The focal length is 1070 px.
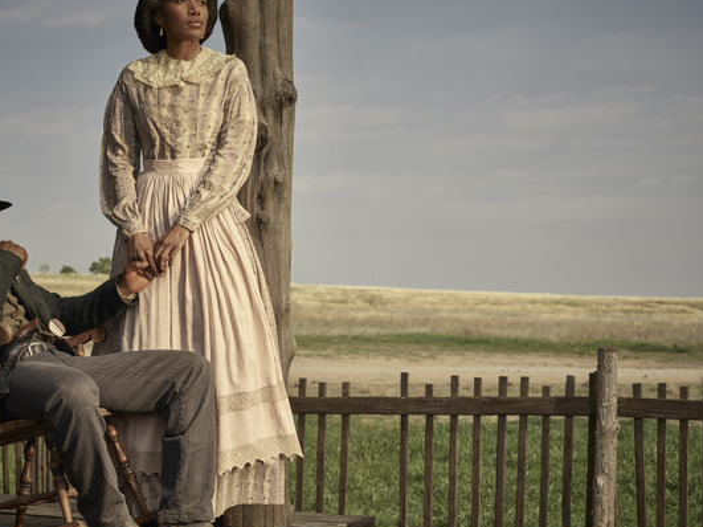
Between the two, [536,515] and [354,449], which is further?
[354,449]

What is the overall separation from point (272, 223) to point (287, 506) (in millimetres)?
1247

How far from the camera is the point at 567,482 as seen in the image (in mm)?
6621

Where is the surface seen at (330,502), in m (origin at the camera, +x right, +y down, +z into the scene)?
(-0.18, 2.05, 9.23)

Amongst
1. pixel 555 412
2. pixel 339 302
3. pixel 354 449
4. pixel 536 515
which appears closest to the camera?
pixel 555 412

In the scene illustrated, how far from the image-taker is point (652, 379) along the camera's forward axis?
62.7 ft

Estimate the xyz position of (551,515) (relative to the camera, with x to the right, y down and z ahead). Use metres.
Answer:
(1.65, 2.09, 8.96)

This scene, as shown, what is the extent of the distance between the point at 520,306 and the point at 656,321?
718 cm

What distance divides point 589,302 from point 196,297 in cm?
4174

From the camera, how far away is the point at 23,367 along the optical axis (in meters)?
3.97

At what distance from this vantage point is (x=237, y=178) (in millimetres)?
4374

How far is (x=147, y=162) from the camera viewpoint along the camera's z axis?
4461mm

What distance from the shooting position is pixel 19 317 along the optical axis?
437cm

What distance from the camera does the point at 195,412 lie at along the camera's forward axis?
400 cm

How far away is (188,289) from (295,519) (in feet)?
4.30

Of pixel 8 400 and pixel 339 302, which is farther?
pixel 339 302

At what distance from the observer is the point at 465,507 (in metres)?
9.07

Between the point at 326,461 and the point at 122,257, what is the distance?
21.8 ft

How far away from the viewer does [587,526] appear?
6.55 meters

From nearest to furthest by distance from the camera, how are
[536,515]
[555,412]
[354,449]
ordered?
[555,412]
[536,515]
[354,449]

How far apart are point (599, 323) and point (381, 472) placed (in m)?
24.8

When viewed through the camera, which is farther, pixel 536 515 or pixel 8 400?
pixel 536 515

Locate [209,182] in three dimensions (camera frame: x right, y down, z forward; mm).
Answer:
(-567, -326, 4277)
